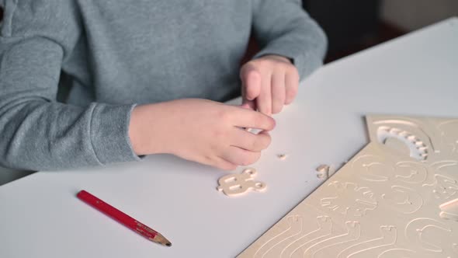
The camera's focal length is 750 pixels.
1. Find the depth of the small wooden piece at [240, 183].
About 29.1 inches.
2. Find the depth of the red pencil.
About 27.4 inches.
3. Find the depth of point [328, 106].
About 34.0 inches.
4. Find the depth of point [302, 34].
About 38.7 inches.
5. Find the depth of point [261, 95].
About 32.4 inches.
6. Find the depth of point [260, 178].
About 29.5 inches.
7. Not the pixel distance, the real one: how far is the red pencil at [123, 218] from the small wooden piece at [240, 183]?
About 4.8 inches.
